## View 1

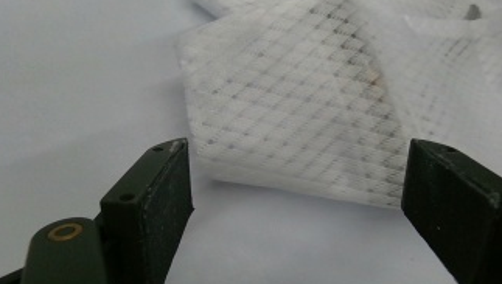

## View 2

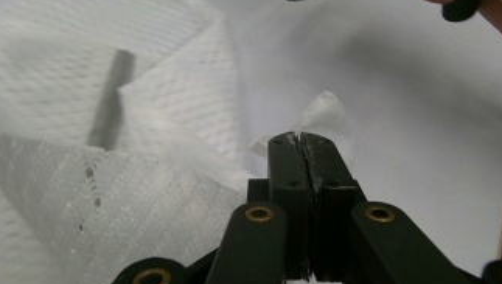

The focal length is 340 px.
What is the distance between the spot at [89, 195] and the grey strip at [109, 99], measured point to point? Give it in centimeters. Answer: 7.1 cm.
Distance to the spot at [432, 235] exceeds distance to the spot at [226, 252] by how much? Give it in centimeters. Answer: 15.8 cm.
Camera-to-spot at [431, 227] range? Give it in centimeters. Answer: 22.4 cm.
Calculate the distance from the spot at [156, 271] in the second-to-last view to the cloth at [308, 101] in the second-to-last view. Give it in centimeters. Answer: 9.7 cm.
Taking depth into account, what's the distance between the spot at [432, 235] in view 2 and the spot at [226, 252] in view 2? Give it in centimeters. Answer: 20.8 cm.
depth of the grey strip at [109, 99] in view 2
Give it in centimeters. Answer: 19.3 cm.
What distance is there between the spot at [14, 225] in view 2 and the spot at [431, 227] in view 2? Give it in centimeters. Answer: 24.1 cm.
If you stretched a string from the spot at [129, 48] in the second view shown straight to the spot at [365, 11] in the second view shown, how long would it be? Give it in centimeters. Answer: 21.7 cm.
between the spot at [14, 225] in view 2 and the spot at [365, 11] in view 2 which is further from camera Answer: The spot at [365, 11] in view 2.
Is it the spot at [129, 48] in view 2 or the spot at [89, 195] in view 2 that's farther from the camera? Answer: The spot at [129, 48] in view 2.
